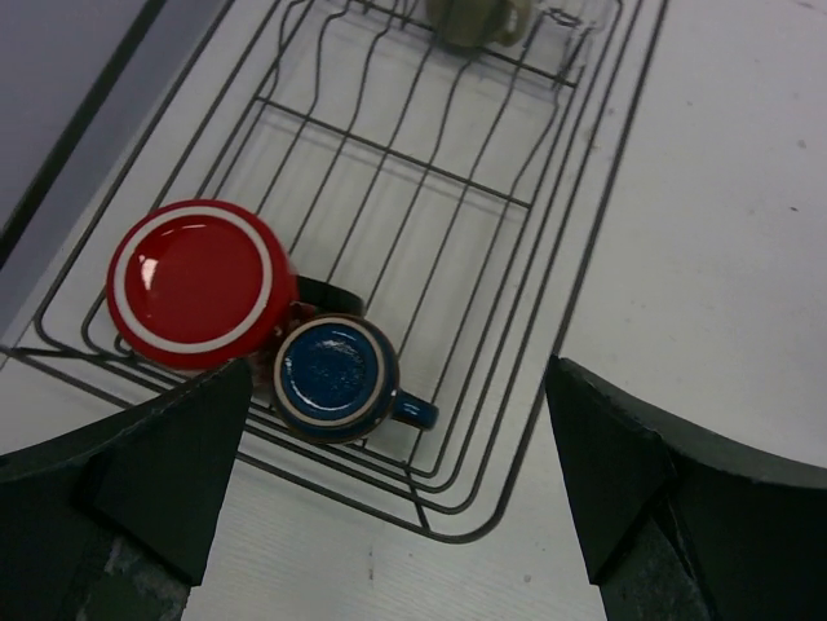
In which direction, leftward or rightward from the camera, would a sideways sweep of the red mug bring it into contact with the blue cup?
rightward
Would the blue cup have to move rightward in the image to sit directly above or below the red mug?
no
